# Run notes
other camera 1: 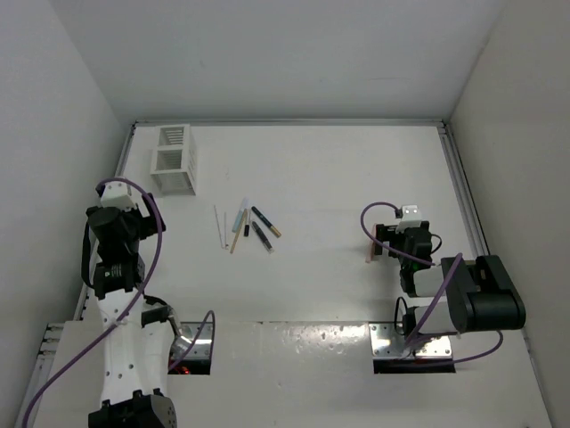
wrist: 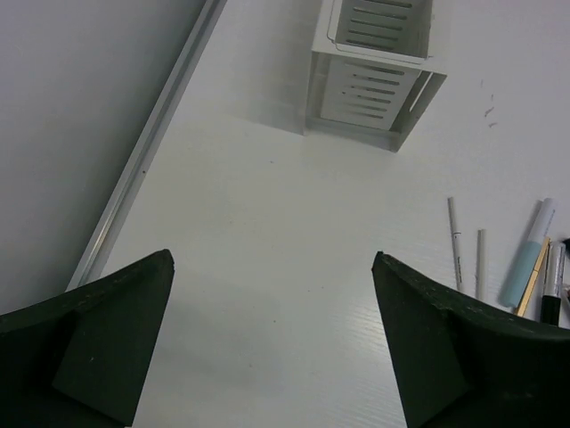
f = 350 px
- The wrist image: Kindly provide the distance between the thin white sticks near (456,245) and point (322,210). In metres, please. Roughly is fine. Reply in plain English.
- They're about 0.14 meters apart.
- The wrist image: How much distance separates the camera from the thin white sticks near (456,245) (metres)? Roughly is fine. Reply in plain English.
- Looks like 0.35 meters.
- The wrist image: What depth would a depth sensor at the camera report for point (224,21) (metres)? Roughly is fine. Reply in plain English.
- 0.45 meters, roughly.
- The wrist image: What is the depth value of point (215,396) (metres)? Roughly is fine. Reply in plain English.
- The camera is 0.31 meters from point (215,396).
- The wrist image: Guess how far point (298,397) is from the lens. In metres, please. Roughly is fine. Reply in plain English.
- 0.31 meters or so.
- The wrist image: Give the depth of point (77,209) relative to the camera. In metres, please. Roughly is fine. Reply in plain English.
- It's 0.42 meters away.
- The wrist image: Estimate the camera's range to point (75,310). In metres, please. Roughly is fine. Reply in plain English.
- I'd say 0.08 meters.
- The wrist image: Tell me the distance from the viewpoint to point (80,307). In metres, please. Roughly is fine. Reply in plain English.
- About 0.09 meters.
